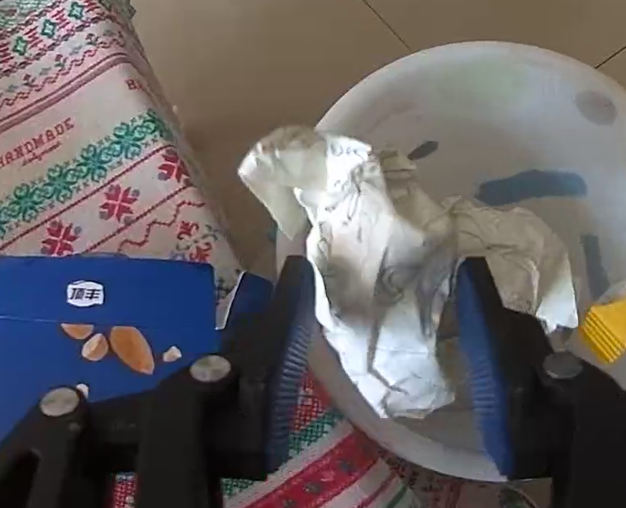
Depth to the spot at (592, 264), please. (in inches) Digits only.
10.8
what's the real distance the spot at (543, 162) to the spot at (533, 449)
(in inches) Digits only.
9.3
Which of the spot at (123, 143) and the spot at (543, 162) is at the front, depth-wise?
spot at (123, 143)
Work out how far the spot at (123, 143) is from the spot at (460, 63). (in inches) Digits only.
5.8
